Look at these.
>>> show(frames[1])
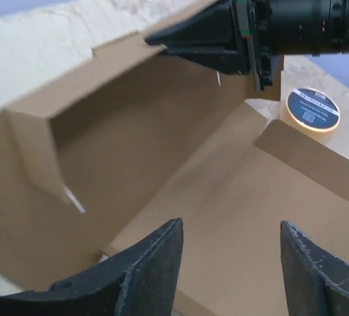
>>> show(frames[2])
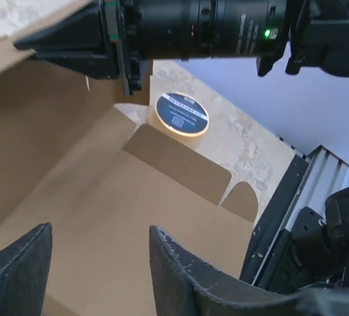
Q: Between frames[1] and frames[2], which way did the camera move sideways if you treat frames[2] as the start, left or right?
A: Left.
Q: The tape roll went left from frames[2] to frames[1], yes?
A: No.
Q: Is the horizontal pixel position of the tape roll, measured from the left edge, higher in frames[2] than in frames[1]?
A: No.
